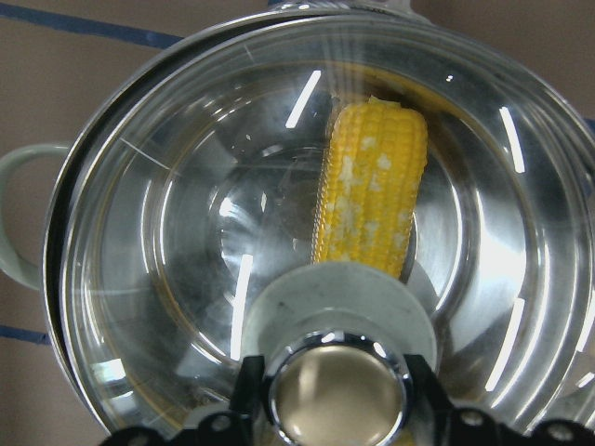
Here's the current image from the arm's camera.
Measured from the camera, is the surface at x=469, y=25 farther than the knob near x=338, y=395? yes
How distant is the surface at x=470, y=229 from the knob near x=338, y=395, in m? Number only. 0.166
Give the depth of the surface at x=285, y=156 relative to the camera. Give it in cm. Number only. 27.0
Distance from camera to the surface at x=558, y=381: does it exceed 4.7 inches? yes
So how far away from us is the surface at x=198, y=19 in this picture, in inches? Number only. 11.3
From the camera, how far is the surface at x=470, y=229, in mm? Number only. 257
